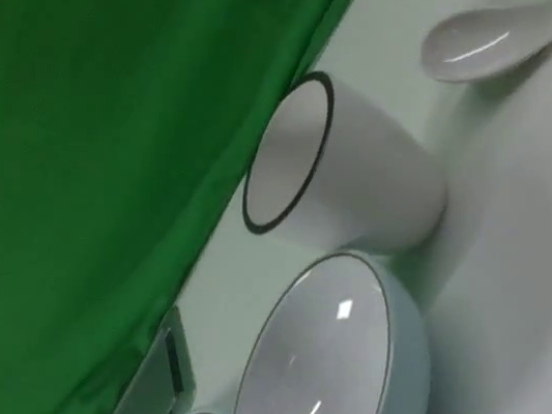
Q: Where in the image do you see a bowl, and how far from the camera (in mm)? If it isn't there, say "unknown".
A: (317, 393), 448 mm
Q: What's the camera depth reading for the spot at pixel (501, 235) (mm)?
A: 384
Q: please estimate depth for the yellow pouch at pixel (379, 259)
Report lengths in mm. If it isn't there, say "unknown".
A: unknown
